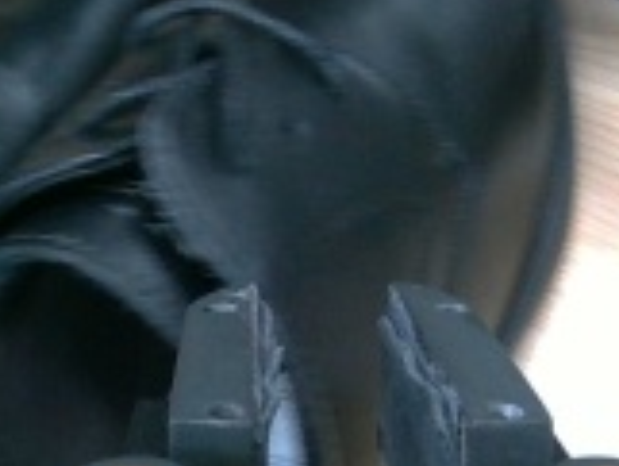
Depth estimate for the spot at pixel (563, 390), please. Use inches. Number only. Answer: 7.6
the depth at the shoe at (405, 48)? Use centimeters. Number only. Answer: 17.4
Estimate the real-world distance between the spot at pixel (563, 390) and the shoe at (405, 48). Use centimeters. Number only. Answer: 8.6
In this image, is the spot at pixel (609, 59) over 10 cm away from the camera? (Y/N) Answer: Y
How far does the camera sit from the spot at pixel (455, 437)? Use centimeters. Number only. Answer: 7.5
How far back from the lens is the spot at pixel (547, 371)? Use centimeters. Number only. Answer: 19.8
